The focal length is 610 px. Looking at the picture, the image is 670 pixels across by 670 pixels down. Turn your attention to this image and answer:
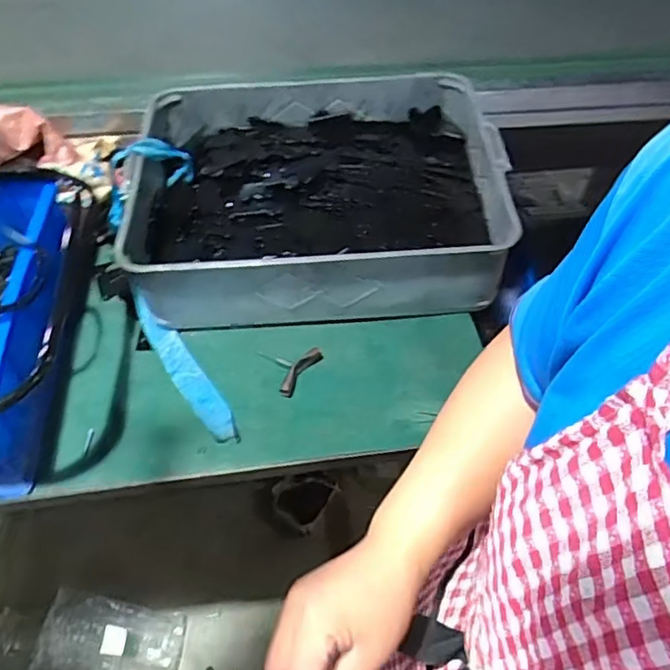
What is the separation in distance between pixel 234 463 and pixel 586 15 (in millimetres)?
1086

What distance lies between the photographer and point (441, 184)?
879mm

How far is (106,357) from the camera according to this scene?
0.793 m

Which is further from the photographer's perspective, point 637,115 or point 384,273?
point 637,115

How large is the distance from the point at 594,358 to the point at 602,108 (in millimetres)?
884

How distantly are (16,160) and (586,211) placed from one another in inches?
52.89

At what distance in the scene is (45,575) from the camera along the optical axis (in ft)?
4.030

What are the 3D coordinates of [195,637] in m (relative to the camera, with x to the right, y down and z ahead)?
(-0.267, 0.577, 1.170)

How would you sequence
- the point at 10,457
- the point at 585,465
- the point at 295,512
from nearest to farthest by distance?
1. the point at 585,465
2. the point at 10,457
3. the point at 295,512

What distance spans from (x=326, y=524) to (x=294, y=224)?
706 millimetres

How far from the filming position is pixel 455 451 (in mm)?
449

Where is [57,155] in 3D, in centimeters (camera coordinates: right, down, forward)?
(-38.6, -24.9, 85.0)

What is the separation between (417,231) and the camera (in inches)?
32.83

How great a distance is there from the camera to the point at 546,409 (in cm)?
31.0

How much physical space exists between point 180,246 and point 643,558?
2.407 ft

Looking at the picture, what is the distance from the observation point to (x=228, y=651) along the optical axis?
1168mm

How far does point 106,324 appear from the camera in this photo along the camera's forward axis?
2.688 ft

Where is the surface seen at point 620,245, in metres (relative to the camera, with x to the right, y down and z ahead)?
(0.128, -0.040, 0.275)

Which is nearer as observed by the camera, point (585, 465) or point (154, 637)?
point (585, 465)

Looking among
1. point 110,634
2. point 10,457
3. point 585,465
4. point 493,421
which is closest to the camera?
point 585,465

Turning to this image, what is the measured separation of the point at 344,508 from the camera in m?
1.316

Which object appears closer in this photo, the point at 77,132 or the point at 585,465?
the point at 585,465

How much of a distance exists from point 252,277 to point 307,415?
7.03 inches
